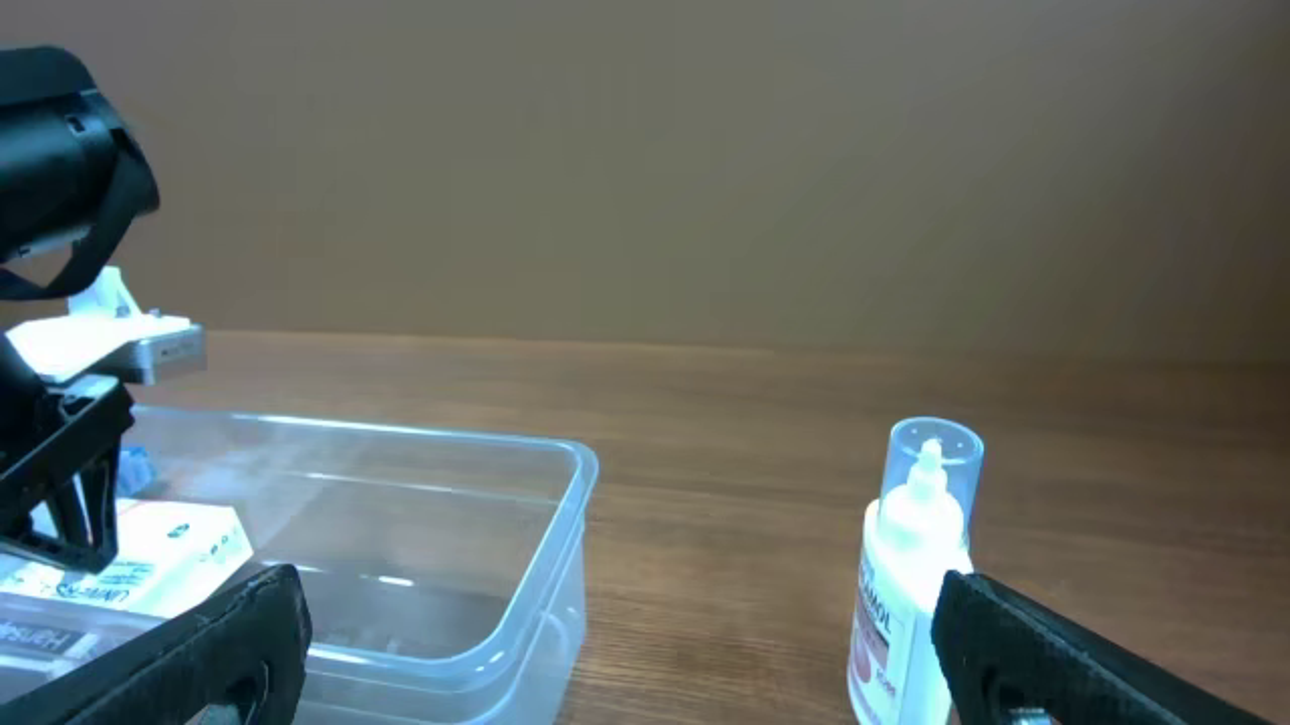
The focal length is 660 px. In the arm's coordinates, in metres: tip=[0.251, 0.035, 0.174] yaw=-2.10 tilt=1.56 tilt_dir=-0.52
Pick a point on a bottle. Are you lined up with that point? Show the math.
Bottle: at (916, 516)
Spot straight below the gripper: below the image
Offset right in the image ≈ 0.092 m
Offset up in the image ≈ 0.110 m
Image right, in the arm's axes = (cos(yaw), sin(yaw)) = (cos(-2.10), sin(-2.10)) = (-0.505, -0.863)
Image up, in the arm's axes = (-sin(yaw), cos(yaw)) = (0.863, -0.505)
Move = offset right × image right + offset up × image up = 0.092 × (-0.505, -0.863) + 0.110 × (0.863, -0.505) = (0.048, -0.135) m
Target = tip + move = (0.251, 0.035) + (0.048, -0.135) = (0.299, -0.100) m
Length of the move = √(0.048² + (-0.135)²) = 0.143 m
Lined up (within 0.02 m)? 0.143 ≥ 0.02, so no
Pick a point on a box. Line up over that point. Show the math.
Box: at (424, 520)
Spot straight below the gripper: below the image
Offset right in the image ≈ -0.118 m
Offset up in the image ≈ 0.198 m
Image right, in the arm's axes = (cos(yaw), sin(yaw)) = (cos(-2.10), sin(-2.10)) = (-0.505, -0.863)
Image up, in the arm's axes = (-sin(yaw), cos(yaw)) = (0.863, -0.505)
Move = offset right × image right + offset up × image up = -0.118 × (-0.505, -0.863) + 0.198 × (0.863, -0.505) = (0.230, 0.002) m
Target = tip + move = (0.251, 0.035) + (0.230, 0.002) = (0.481, 0.037) m
Length of the move = √(0.230² + 0.002²) = 0.230 m
Lined up before the move (within 0.02 m)? 0.230 ≥ 0.02, so no
